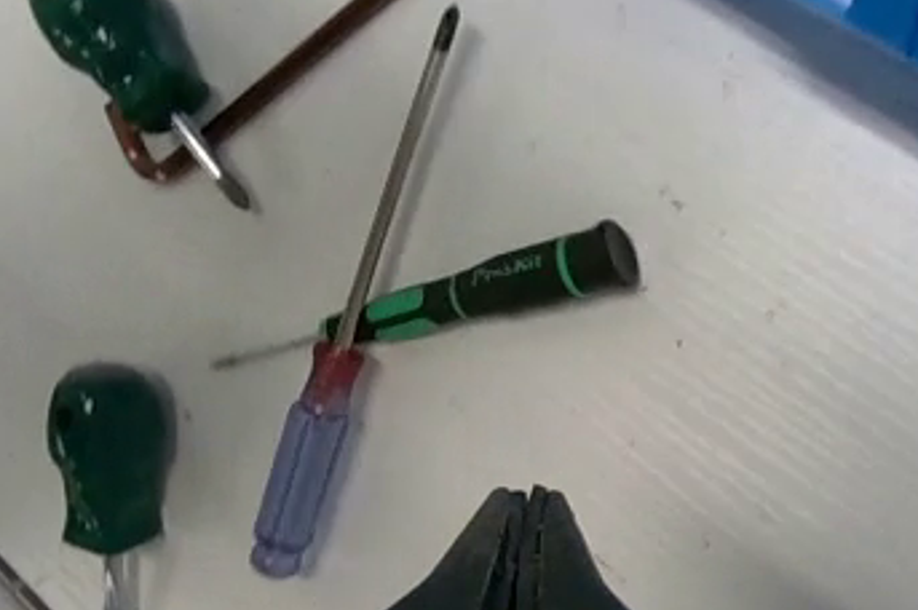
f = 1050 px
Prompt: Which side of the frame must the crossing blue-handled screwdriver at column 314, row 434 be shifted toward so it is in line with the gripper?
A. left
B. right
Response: B

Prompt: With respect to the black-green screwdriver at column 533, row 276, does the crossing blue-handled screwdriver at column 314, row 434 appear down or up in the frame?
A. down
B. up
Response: A

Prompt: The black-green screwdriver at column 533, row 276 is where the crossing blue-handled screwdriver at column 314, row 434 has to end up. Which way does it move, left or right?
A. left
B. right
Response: B

